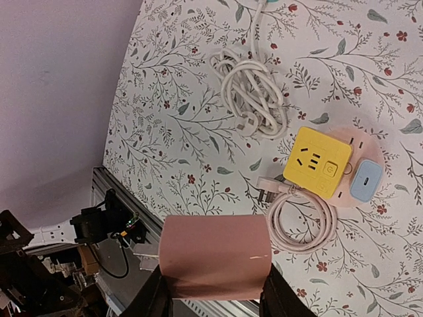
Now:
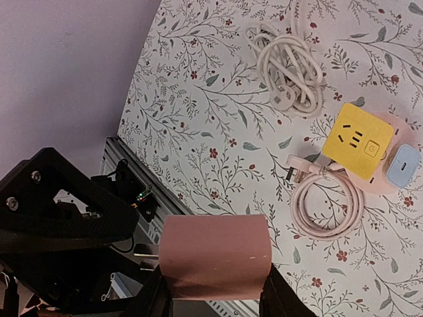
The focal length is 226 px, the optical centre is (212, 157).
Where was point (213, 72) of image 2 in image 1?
[183, 101]
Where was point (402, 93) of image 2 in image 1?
[366, 104]
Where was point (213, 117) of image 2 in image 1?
[187, 145]
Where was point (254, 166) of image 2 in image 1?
[229, 188]
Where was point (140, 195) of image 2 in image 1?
[129, 222]
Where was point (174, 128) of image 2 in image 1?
[153, 157]
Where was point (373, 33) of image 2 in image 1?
[333, 47]
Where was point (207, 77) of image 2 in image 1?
[179, 106]
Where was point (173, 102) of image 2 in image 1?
[150, 131]
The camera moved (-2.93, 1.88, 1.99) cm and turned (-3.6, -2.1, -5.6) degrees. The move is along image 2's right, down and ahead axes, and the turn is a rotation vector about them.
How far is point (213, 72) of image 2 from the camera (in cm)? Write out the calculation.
Match in image 1: (183, 101)
Lens distortion: too large to triangulate
Depth ≈ 40.2 cm
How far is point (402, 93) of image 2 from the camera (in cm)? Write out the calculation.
Match in image 1: (366, 104)
Lens distortion: too large to triangulate
Depth ≈ 21.1 cm
